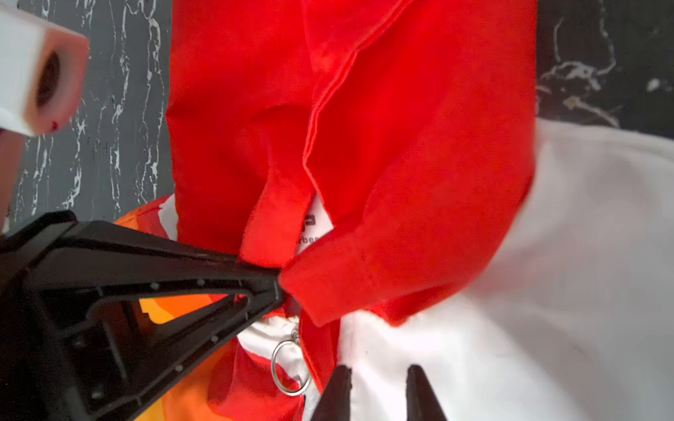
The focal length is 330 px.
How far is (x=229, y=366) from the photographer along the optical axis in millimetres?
183

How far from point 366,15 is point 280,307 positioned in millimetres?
116

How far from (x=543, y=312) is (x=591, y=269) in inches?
0.79

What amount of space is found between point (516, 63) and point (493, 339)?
0.088 meters

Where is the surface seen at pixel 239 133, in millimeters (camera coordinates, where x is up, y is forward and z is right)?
(38, 180, -49)

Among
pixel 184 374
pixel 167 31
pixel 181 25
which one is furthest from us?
pixel 167 31

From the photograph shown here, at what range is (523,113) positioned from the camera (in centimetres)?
9.9

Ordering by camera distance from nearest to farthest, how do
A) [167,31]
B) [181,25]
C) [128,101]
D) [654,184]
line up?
[654,184], [181,25], [167,31], [128,101]

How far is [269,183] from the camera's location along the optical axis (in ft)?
0.474

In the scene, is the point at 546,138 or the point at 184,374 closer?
the point at 546,138

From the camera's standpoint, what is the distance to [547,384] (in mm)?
103

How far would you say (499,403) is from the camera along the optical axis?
0.368ft

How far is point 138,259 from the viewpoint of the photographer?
0.136m

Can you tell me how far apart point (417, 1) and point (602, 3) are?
2.40 inches

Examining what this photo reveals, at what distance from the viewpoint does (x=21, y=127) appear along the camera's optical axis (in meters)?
0.104

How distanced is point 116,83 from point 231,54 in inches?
8.36

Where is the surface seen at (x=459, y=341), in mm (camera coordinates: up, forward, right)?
(-46, 124, 47)

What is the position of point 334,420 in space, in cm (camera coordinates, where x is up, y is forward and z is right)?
(-4.4, 7.8, 0.0)

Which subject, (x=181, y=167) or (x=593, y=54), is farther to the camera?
(x=181, y=167)

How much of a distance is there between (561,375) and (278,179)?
0.121 m

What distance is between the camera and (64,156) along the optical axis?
0.410 m

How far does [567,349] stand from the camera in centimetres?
10.0

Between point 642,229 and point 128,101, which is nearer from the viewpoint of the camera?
point 642,229
